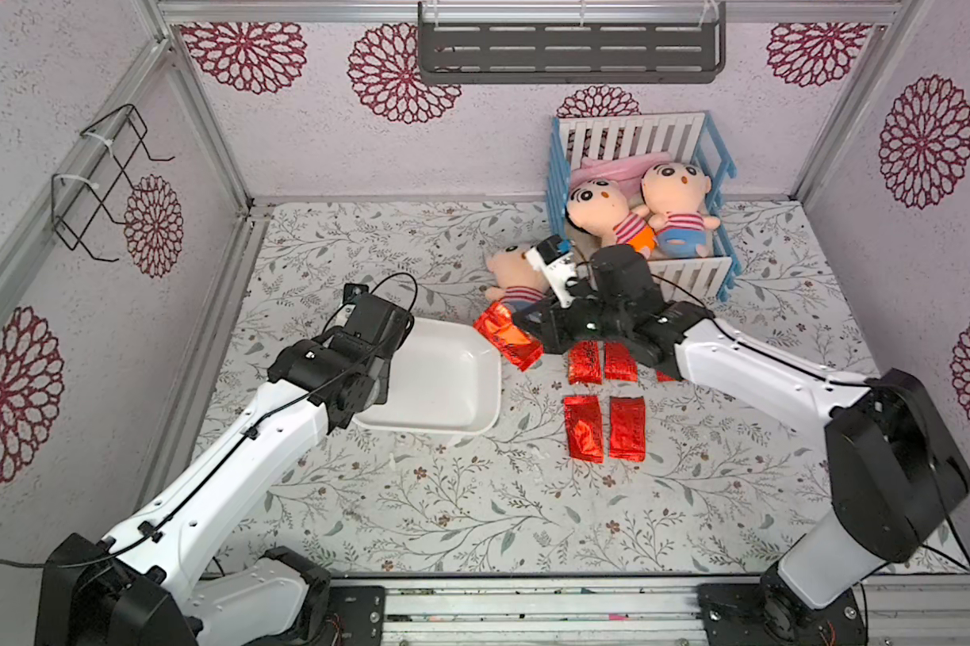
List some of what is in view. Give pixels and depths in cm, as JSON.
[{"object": "pink pillow in crib", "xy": [626, 171], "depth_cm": 113.6}, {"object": "plush doll blue pants crib", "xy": [678, 191], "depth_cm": 102.7}]
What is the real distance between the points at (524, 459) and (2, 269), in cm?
69.9
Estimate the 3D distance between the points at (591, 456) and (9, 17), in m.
0.94
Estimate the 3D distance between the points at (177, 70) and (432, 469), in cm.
79.0
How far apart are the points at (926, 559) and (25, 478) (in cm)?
116.2
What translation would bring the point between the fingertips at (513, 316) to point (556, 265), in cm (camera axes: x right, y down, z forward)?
5.4, -7.5, -7.7
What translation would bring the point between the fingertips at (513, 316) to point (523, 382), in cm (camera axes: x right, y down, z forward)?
2.1, 12.2, 12.5
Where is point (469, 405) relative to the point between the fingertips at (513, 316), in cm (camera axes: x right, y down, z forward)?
-6.7, 15.1, 9.1
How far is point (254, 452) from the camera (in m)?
0.48
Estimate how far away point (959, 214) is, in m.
0.88
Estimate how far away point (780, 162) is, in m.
1.23
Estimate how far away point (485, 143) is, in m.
1.19
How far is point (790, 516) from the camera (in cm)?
84.2
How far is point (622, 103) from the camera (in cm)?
112.5
